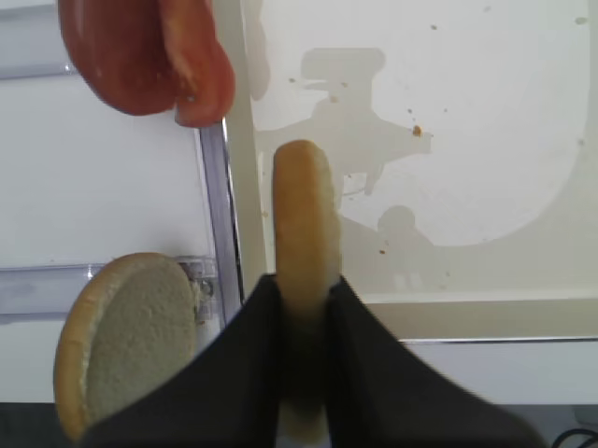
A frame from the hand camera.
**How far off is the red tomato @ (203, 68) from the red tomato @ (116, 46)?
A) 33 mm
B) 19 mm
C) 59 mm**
A

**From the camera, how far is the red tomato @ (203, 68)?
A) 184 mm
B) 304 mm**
A

